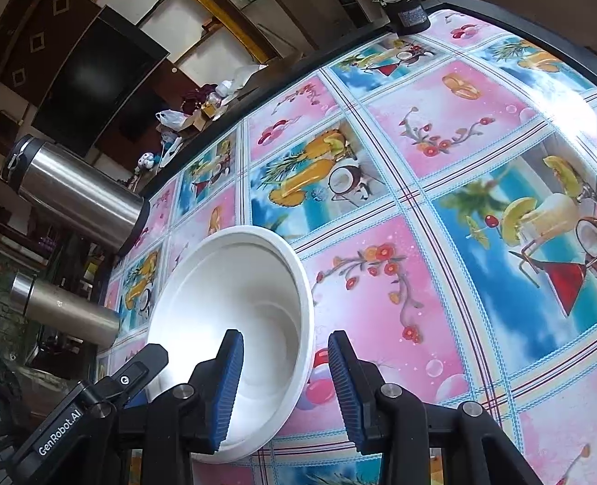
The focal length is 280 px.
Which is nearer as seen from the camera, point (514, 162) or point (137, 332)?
point (514, 162)

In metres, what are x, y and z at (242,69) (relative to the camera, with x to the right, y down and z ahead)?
(-0.407, -1.346, 1.857)

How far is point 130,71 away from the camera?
154.8 centimetres

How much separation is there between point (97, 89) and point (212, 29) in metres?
0.990

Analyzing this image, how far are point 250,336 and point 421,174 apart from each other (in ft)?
0.581

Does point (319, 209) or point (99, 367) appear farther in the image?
point (99, 367)

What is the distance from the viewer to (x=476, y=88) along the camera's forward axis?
0.193 m

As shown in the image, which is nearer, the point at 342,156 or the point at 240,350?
the point at 240,350

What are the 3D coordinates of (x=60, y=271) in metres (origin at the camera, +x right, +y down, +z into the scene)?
(-1.495, 0.150, 1.313)

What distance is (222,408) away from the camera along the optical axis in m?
0.072

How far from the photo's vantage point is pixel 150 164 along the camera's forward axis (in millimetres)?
2128

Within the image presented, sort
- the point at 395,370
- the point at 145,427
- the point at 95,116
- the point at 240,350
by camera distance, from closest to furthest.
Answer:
the point at 145,427 → the point at 240,350 → the point at 395,370 → the point at 95,116

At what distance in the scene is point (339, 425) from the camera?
0.455 ft

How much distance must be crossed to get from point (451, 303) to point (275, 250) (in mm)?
105

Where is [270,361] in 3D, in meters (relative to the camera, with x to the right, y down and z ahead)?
(-0.019, 0.083, 0.186)

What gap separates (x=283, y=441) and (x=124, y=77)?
237.1 cm

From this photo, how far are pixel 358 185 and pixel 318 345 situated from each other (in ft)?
0.413

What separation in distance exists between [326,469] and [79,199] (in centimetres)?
51.1

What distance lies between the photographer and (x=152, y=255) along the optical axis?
1.255 feet

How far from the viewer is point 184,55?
168.6 cm

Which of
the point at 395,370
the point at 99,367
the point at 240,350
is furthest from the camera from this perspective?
the point at 99,367

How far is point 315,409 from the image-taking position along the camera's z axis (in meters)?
0.151

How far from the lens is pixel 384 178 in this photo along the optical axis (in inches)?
8.26
